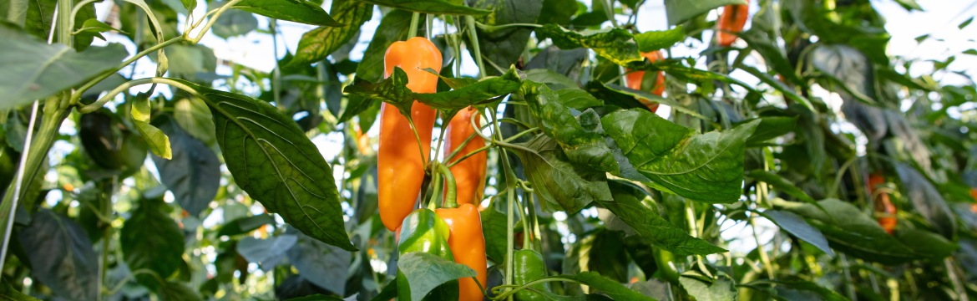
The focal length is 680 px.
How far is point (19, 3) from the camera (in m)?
0.583
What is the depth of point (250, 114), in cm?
52.2
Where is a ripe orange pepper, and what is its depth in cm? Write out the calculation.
Position in the image: (401, 133)
Edges: (392, 229), (418, 37)
Size in pixels = √((418 - 392)² + (229 - 37)²) = 194 px
Actual size ≈ 15.9 cm
Depth = focal length · actual size / size in pixels = 680 · 15.9 / 194 = 55.7 cm
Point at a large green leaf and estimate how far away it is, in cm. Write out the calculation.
Position in the image: (276, 164)
Edges: (177, 80), (352, 248)
Size in pixels = √((352 - 177)² + (248 - 80)²) = 243 px
Actual size ≈ 19.4 cm
Depth = focal length · actual size / size in pixels = 680 · 19.4 / 243 = 54.3 cm
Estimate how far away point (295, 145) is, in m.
0.526
